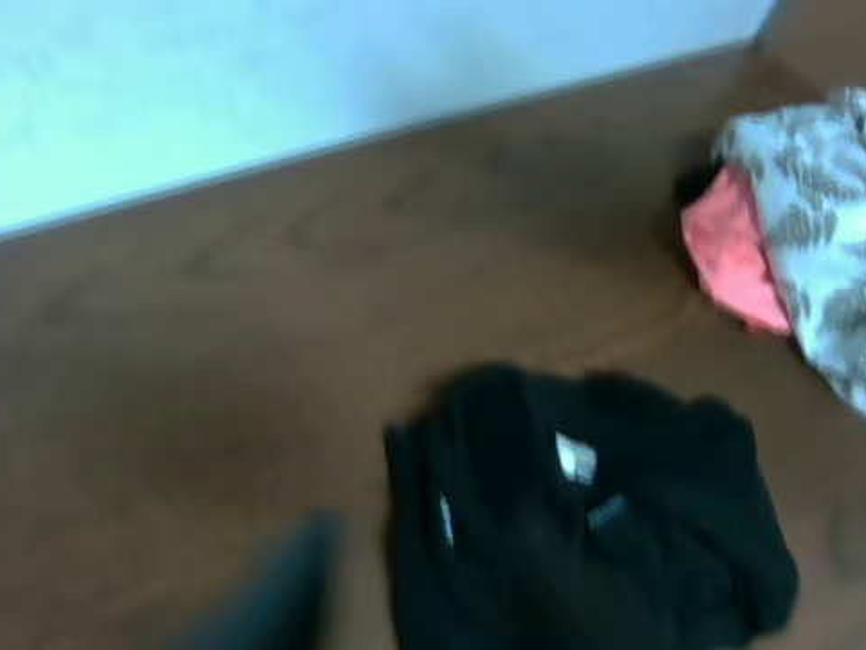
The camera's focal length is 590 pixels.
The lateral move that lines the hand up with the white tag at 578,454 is 11 cm to the right.
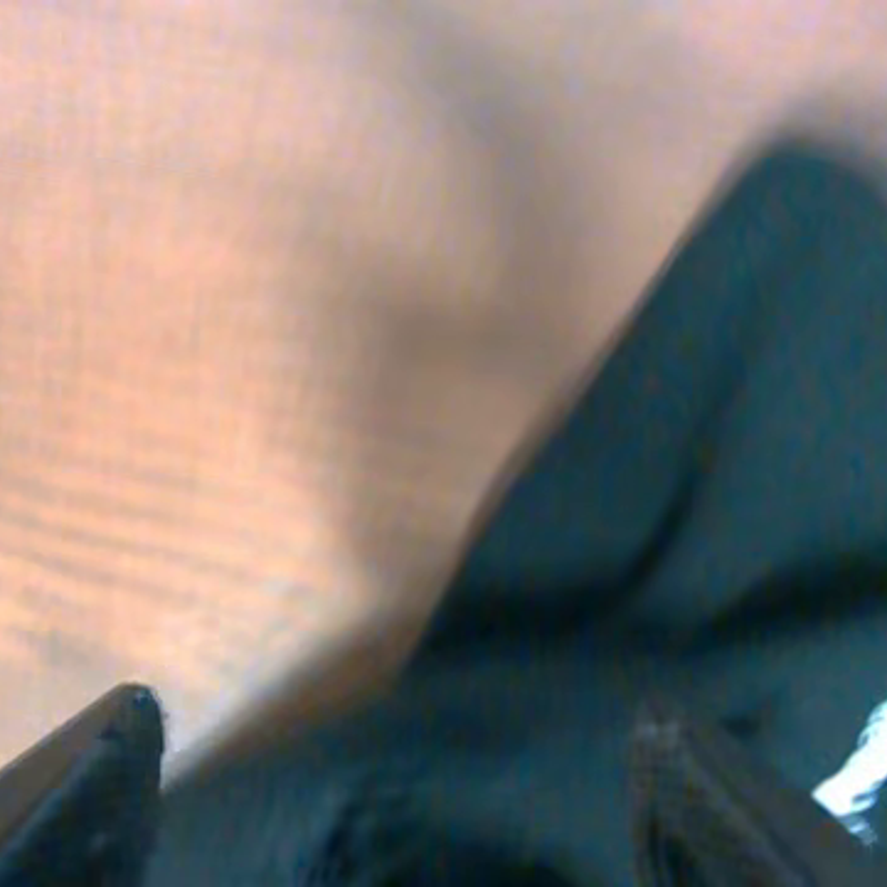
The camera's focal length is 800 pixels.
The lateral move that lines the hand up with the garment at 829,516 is 14 cm to the right.
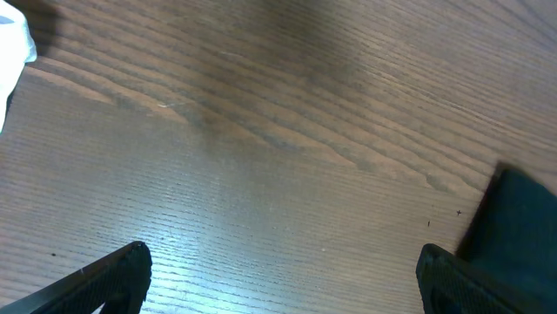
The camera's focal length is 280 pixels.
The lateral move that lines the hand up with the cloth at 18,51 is 18 cm to the left.
